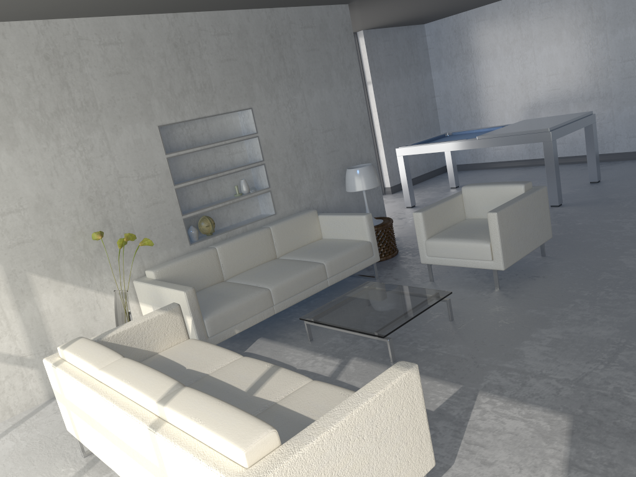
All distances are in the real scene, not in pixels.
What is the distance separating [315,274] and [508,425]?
2099 millimetres

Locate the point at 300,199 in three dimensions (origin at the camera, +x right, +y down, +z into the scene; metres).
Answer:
(-0.16, -0.37, 5.32)

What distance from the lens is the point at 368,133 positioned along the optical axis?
19.4 ft

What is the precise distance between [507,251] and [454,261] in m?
0.43

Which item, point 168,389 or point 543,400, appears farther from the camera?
point 543,400

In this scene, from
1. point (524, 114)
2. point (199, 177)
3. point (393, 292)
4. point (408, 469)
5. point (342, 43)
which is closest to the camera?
point (408, 469)

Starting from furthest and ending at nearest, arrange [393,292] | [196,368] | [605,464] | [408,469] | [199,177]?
[199,177]
[393,292]
[196,368]
[605,464]
[408,469]

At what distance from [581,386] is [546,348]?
0.43 meters

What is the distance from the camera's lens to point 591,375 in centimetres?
277

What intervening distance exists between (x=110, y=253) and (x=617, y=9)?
6876mm

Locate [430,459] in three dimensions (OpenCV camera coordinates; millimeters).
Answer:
(427, 843, 2098)

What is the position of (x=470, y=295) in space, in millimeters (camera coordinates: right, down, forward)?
(1133, 422, 4091)

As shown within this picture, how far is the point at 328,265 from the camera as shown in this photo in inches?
174

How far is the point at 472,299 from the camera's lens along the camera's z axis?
4.01m

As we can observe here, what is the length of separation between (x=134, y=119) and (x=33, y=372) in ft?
6.38

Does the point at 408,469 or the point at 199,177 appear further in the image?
the point at 199,177

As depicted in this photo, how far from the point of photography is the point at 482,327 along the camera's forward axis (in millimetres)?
3533

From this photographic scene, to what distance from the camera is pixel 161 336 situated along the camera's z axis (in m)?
3.27

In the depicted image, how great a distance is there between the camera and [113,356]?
2.55 metres

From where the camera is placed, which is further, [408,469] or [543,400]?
[543,400]

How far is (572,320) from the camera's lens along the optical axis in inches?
133

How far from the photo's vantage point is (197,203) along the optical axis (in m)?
4.81

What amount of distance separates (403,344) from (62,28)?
316 centimetres
